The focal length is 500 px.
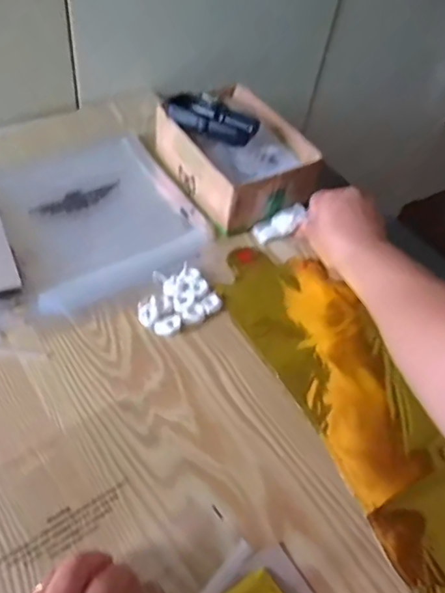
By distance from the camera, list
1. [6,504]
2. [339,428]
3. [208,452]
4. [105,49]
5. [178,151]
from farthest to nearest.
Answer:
[105,49], [178,151], [339,428], [208,452], [6,504]

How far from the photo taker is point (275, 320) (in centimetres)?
53.6

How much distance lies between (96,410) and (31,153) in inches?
15.66

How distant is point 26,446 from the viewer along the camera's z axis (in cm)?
40.1

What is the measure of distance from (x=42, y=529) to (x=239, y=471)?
162 millimetres

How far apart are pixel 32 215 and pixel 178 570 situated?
41.4 cm

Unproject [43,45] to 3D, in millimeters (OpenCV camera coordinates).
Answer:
(-249, -345, 713)

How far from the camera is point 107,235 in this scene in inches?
22.63

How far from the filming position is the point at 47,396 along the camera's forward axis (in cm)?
43.2

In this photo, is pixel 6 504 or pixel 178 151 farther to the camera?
pixel 178 151

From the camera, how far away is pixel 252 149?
0.611m

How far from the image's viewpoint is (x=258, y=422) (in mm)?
442

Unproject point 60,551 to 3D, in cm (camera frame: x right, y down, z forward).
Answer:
(-11.9, 18.8, 35.0)

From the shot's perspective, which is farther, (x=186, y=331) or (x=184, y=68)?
(x=184, y=68)

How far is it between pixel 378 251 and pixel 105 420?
29.4cm

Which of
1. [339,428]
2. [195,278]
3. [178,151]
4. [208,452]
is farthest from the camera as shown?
[178,151]

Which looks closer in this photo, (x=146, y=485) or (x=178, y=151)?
(x=146, y=485)

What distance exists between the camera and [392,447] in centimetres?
44.8

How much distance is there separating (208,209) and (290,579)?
40.7 cm

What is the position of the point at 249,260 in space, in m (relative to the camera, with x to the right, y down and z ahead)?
(0.029, -0.039, 0.577)

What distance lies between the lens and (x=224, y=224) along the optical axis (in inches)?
23.01

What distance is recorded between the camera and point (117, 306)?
50.9 cm

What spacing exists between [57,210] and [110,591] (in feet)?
1.421
